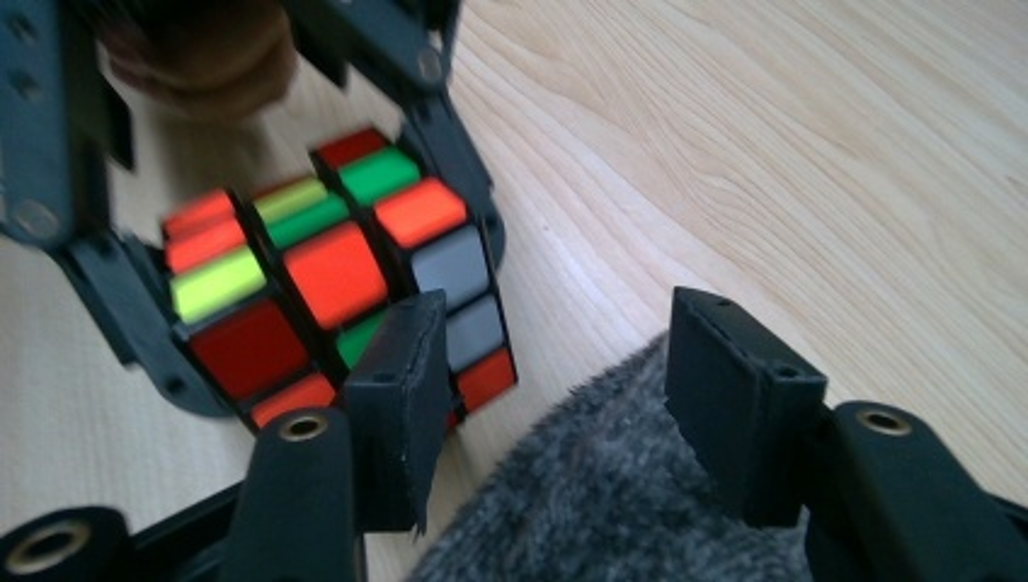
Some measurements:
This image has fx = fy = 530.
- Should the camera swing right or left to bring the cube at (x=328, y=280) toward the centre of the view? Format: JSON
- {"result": "left"}
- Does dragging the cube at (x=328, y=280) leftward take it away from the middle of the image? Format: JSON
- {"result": "yes"}
